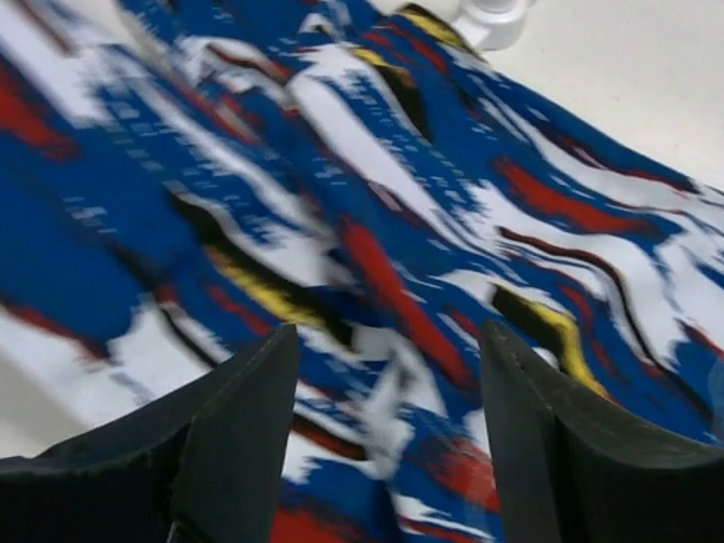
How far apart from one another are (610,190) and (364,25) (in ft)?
0.826

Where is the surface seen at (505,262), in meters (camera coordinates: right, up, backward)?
(0.089, 0.006, -0.357)

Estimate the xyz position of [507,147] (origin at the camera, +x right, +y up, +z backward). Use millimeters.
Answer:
(103, 88, -407)

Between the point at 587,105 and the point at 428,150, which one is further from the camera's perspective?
the point at 587,105

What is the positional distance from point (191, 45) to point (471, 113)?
0.828 ft

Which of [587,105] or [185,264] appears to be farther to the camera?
[587,105]

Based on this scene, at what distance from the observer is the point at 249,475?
4.32 inches

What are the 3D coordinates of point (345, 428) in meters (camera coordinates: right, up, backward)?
(-0.009, -0.090, -0.339)

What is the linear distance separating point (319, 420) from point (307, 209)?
0.142 m

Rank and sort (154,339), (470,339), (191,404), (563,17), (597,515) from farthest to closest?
(563,17), (154,339), (470,339), (191,404), (597,515)

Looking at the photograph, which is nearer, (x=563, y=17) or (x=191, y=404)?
(x=191, y=404)

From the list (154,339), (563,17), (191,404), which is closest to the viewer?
(191,404)

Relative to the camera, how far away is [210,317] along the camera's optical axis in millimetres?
379

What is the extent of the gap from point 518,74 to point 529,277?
0.207m

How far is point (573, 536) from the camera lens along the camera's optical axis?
68 millimetres

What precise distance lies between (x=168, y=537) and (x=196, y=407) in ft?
0.072

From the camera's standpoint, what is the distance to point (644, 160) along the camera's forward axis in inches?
15.97

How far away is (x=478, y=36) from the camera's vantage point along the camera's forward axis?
46.5 cm

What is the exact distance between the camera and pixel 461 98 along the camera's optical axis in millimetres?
426

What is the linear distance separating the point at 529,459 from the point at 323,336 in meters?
0.279

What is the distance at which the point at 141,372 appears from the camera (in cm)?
37.7

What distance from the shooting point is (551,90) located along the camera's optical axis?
46.0 cm

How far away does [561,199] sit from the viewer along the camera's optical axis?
0.389 m
